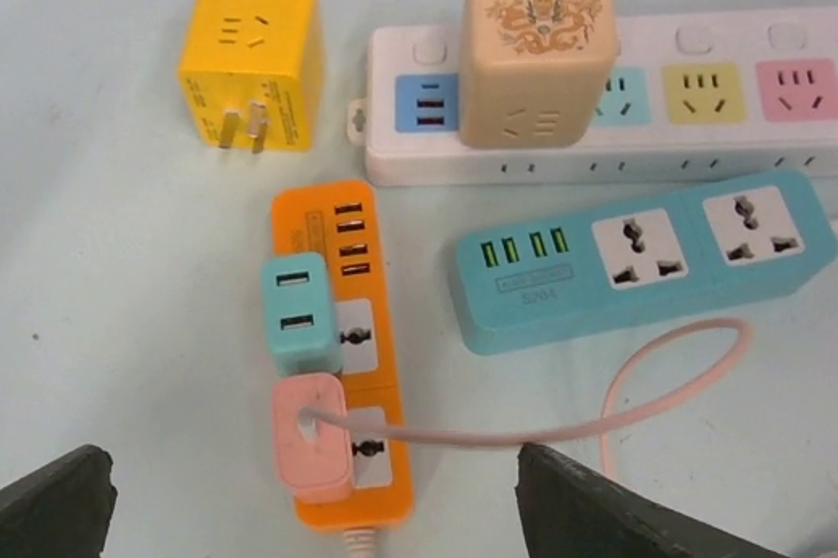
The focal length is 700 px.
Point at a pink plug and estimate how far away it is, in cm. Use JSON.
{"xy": [312, 445], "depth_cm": 24.6}
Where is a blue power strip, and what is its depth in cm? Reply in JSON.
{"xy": [720, 244], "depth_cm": 29.7}
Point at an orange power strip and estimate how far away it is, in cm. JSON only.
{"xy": [326, 212], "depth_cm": 32.0}
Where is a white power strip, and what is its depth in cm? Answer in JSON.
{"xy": [816, 115], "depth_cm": 31.1}
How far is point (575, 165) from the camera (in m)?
0.328
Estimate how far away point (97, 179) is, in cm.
37.9
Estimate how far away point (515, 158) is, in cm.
32.6
